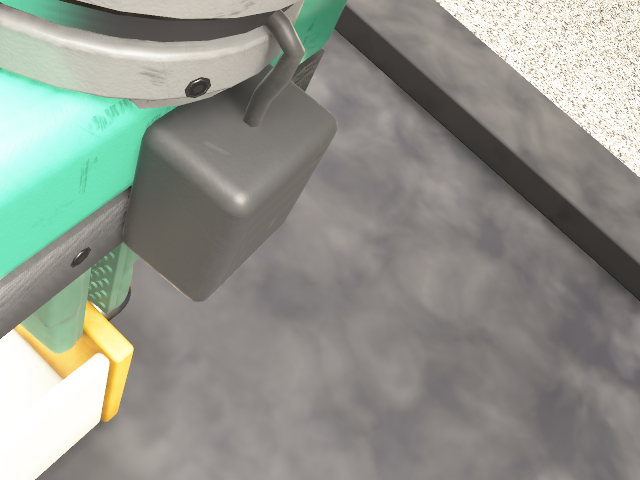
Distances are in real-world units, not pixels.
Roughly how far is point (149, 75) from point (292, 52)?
21 millimetres

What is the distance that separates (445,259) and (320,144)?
28.6 centimetres

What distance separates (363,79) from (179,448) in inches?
11.27

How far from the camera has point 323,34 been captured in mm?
137

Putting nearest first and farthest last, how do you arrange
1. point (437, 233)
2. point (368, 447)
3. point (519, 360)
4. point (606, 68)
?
point (368, 447)
point (519, 360)
point (437, 233)
point (606, 68)

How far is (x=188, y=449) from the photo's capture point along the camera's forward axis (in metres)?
0.271

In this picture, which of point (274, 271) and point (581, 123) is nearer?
point (274, 271)

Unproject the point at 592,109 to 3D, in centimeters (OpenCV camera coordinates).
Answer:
(89.3, -42.8, 194.5)

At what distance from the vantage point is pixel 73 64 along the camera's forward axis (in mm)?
75

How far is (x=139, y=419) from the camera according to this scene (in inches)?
10.62

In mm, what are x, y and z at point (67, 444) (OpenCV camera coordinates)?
(-101, 82, 237)

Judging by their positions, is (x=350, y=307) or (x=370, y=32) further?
(x=370, y=32)

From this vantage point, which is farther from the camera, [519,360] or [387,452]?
[519,360]

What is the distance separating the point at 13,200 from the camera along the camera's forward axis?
0.247 ft

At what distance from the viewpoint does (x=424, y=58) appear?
432 millimetres

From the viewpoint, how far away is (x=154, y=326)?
293 millimetres

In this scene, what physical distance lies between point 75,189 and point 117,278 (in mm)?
102

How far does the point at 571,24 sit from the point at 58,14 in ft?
7.963

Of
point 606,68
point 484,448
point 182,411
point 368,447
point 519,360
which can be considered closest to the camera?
point 182,411

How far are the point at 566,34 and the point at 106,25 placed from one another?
235.2cm

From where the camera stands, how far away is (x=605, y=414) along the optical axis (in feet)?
1.189

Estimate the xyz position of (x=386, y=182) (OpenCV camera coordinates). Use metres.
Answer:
(0.044, -0.038, 0.394)

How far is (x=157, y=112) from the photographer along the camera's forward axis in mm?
93
